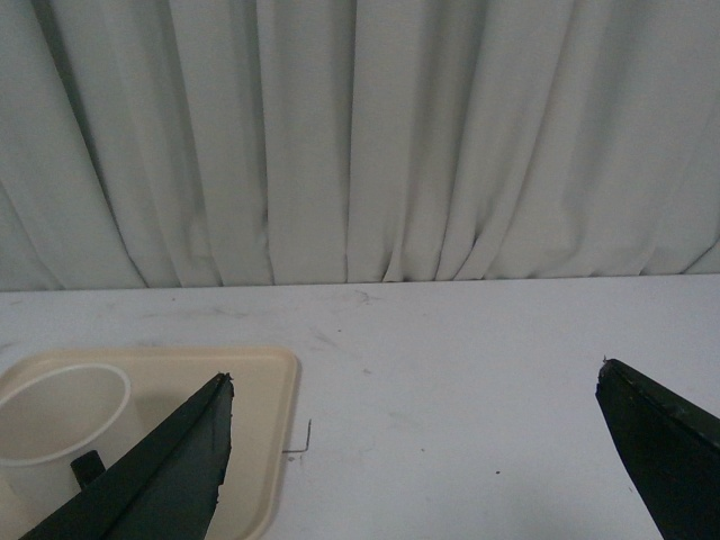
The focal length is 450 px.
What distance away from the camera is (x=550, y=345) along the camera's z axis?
508 millimetres

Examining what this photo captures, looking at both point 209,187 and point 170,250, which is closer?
point 209,187

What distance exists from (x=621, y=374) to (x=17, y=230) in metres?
0.66

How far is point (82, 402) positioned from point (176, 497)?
0.36 metres

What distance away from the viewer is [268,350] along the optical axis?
1.606 feet

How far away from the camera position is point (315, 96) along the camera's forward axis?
1.514ft

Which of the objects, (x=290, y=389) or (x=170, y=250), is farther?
(x=170, y=250)

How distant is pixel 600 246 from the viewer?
59.2 cm

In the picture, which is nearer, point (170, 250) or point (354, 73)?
point (354, 73)

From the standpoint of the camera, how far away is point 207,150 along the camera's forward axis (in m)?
0.48

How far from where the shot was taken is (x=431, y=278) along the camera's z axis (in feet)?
2.04

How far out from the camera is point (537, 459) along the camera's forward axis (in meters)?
0.38

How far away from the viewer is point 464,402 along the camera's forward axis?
0.44m

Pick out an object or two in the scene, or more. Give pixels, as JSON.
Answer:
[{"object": "mug", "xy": [56, 422]}]

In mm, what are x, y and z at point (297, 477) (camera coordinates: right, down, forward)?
(-52, 166, 366)

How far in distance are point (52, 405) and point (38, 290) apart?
331mm

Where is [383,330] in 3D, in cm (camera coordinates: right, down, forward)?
(2.7, 6.5, 53.3)

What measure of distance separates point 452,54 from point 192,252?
0.39 metres
